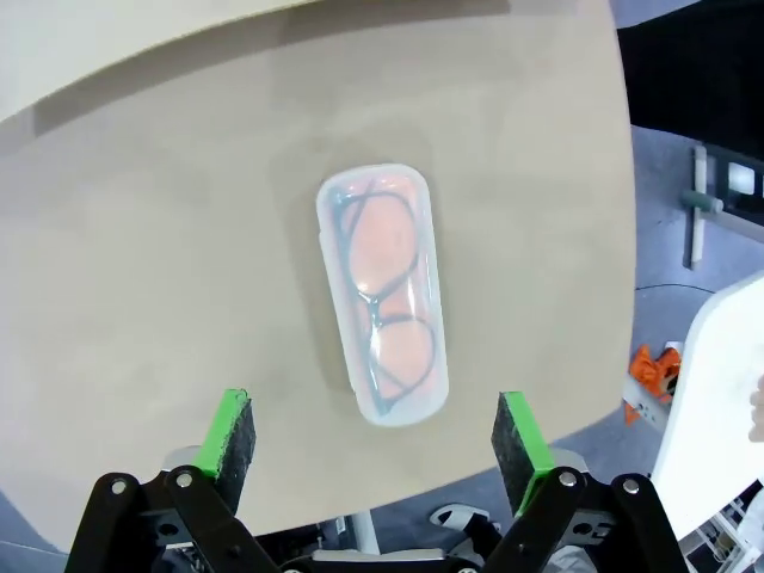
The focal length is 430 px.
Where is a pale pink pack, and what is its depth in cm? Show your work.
Location: (380, 293)
Endpoints: (333, 301), (439, 290)
Span in pixels = √((439 − 333)² + (301 − 290)²) = 107 px
Actual span ≈ 6.8 cm
Distance = focal length × actual span / span in pixels = 430 × 6.8 / 107 = 27.3 cm
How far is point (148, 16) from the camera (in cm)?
14.1
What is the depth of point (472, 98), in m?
0.233
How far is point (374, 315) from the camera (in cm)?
27.3
